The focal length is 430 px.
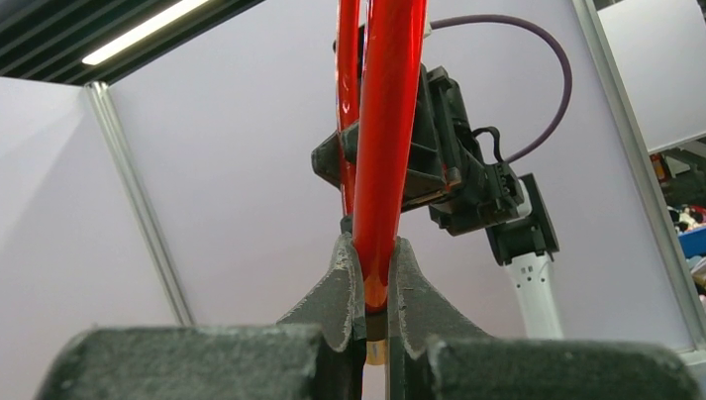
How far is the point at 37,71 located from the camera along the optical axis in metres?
3.142

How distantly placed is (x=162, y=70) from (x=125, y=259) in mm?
429

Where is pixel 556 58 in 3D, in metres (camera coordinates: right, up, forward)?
(0.365, 0.253, 0.735)

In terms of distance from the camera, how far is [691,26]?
3.125 meters

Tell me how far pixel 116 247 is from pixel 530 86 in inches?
35.87

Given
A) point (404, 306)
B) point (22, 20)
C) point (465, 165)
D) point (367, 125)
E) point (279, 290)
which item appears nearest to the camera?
point (404, 306)

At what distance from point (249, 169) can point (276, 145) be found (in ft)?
0.287

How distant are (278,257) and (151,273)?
30.8cm

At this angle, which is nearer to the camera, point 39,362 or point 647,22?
point 39,362

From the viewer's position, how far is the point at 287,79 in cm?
90.0

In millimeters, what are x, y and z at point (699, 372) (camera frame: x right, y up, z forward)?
(574, -287, 666)

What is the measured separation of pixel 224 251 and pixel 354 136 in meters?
0.853

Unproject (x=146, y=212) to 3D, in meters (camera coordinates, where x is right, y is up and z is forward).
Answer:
(-0.484, -0.029, 1.040)

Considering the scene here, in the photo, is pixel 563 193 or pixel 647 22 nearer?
pixel 563 193

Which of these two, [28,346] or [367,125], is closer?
[367,125]

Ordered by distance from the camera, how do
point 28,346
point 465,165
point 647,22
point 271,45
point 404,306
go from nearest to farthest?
point 404,306 < point 465,165 < point 28,346 < point 271,45 < point 647,22

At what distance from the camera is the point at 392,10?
0.100 m

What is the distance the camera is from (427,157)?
26.3cm

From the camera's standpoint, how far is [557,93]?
743 millimetres

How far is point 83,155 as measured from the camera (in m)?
0.960

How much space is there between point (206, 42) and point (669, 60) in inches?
145.42

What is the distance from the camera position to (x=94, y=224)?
93.1cm

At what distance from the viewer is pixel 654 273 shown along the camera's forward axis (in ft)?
2.403
